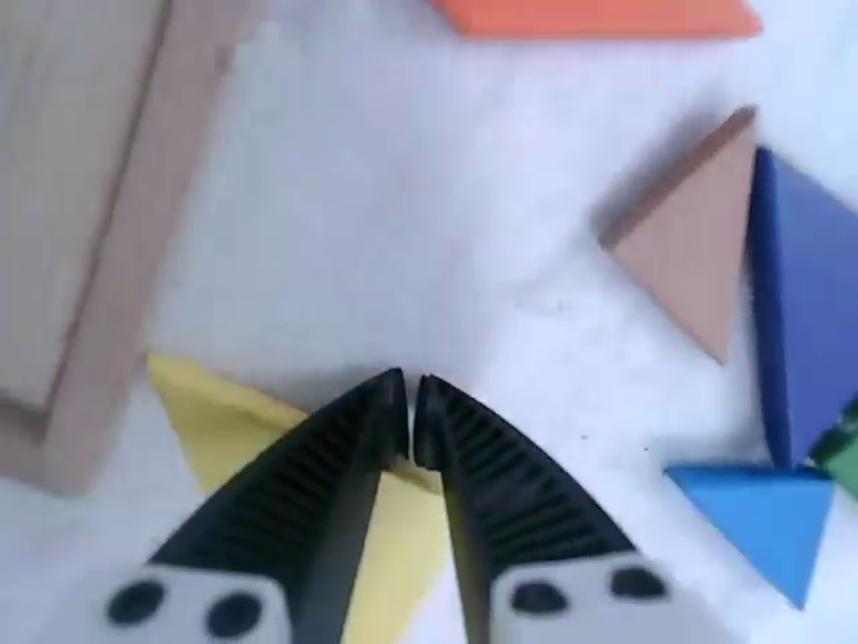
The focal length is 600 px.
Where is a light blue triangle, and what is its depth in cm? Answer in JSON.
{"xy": [758, 503], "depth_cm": 12.1}
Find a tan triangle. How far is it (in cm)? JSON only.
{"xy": [691, 235], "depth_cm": 10.7}
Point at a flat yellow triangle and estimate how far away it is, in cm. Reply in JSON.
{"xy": [221, 420], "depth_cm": 11.8}
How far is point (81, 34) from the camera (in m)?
0.097
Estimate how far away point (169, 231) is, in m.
0.102
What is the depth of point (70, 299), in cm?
10.7
